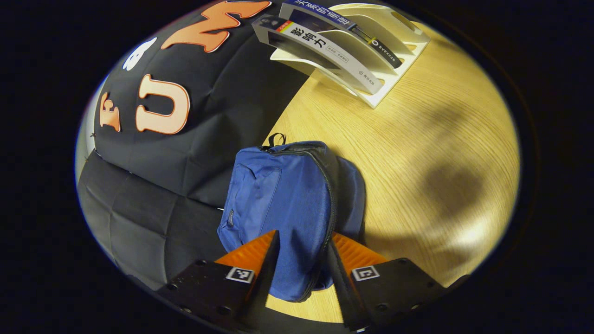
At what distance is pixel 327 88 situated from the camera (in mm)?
357

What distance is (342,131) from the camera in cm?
25.9

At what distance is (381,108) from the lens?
187 mm

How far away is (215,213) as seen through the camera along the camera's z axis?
28.82 inches

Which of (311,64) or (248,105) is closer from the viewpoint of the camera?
(311,64)

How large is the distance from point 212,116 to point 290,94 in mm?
352

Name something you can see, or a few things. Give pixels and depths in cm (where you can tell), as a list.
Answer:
- table (417, 153): 12.9 cm
- schoolbag (287, 204)
- bookshelf (385, 88): 17.6 cm

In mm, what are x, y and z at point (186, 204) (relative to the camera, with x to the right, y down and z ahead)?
(-627, 231, 670)

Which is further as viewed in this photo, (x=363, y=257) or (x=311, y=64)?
(x=311, y=64)

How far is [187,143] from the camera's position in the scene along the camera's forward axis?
0.563 meters

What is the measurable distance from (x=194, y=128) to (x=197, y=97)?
16.4cm

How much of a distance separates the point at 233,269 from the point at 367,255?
9.1 cm

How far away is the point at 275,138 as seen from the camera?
0.585 m

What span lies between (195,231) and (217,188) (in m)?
0.312

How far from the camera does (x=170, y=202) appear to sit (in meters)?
0.618

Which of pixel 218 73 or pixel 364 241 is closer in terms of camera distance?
pixel 364 241

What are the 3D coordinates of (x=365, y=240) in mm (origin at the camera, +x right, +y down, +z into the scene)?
(86, 98, 148)

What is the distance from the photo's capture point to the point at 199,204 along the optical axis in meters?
0.716
